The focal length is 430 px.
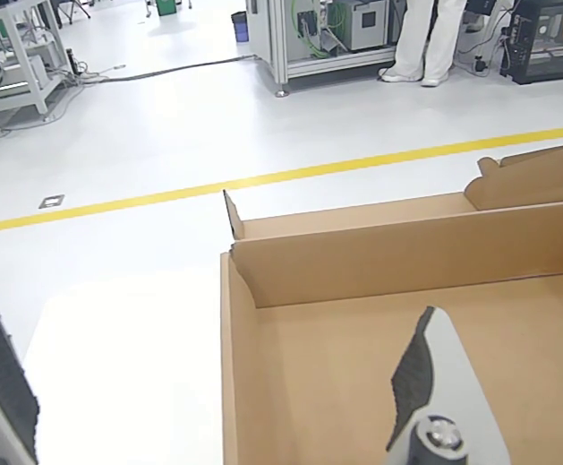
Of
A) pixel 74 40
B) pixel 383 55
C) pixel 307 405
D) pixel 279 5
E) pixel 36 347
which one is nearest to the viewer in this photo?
pixel 307 405

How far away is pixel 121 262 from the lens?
5.575ft

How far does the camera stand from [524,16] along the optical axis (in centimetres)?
284.2

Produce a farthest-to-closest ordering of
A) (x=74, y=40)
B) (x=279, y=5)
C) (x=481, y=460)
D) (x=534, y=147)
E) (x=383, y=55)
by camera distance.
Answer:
(x=74, y=40)
(x=383, y=55)
(x=279, y=5)
(x=534, y=147)
(x=481, y=460)

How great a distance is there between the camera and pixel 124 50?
4.622m

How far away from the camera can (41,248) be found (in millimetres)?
1805

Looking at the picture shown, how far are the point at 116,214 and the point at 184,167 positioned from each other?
1.679 ft

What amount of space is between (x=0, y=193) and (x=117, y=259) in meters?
1.203

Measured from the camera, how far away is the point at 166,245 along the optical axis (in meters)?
1.771

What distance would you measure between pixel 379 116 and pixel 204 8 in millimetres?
4039

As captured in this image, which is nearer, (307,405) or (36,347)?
(307,405)

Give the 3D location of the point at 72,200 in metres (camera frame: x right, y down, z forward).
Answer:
(-1.102, -0.185, 2.164)

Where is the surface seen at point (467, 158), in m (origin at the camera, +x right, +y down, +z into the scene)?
(0.835, -0.330, 2.165)

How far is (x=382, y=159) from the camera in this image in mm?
2206

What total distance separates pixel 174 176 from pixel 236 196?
431 mm

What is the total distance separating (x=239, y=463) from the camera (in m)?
0.204

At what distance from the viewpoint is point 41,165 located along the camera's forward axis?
2.568 m

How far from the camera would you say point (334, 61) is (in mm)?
3073

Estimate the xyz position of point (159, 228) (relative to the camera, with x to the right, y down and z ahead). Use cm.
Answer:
(-53.7, -2.1, 187.0)

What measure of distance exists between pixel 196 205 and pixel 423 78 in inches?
72.51

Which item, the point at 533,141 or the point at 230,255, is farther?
the point at 533,141

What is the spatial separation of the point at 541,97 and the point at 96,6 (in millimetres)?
5839

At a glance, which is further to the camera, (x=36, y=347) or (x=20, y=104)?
(x=20, y=104)
